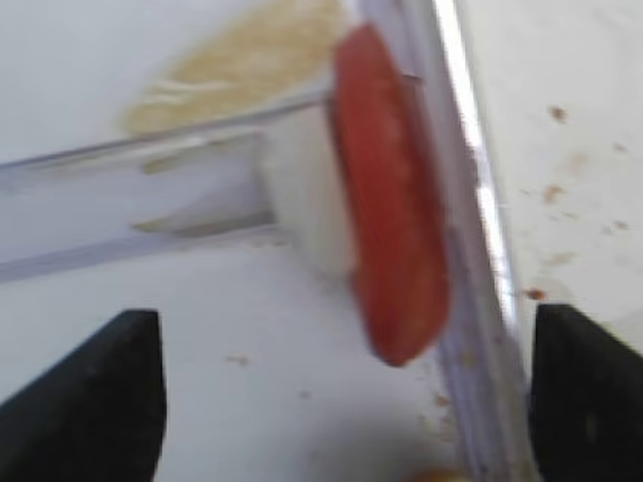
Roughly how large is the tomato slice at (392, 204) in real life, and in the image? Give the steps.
Actual size: about 8.2 cm
Edge pixels: (370, 26), (412, 358)
Apparent size = sqrt((412 - 370)^2 + (358 - 26)^2) = 335 px
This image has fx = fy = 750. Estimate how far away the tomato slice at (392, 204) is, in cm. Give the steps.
Depth = focal length * actual size / apparent size = 750 * 8.2 / 335 = 18.4 cm
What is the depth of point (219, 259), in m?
0.227
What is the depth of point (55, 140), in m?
0.218
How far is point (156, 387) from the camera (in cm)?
11.6
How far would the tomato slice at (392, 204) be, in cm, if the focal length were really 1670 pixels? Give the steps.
Depth = focal length * actual size / apparent size = 1670 * 8.2 / 335 = 40.9 cm
